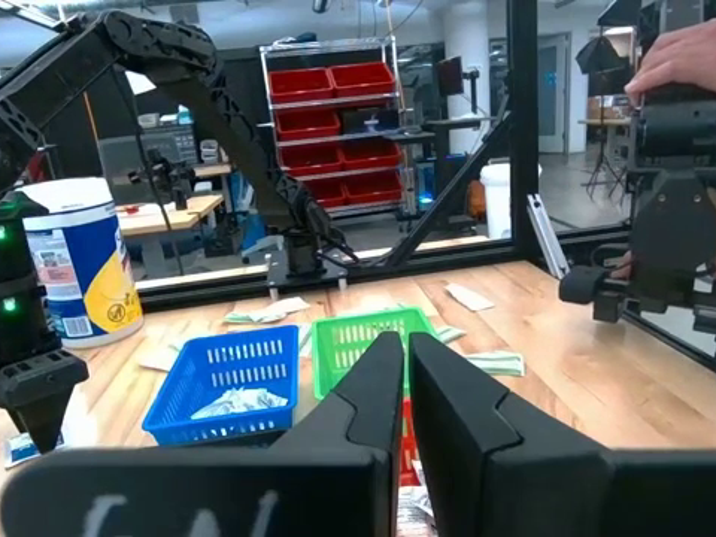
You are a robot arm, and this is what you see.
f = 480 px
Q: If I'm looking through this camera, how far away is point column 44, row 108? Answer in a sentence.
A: The camera sees point column 44, row 108 at a depth of 41.0 cm.
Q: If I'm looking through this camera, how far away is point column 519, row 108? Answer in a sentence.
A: The camera sees point column 519, row 108 at a depth of 72.3 cm.
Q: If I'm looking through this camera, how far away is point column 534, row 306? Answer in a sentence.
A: The camera sees point column 534, row 306 at a depth of 60.9 cm.
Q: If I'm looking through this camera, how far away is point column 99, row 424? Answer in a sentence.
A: The camera sees point column 99, row 424 at a depth of 46.0 cm.
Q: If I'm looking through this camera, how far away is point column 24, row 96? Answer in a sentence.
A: The camera sees point column 24, row 96 at a depth of 39.7 cm.
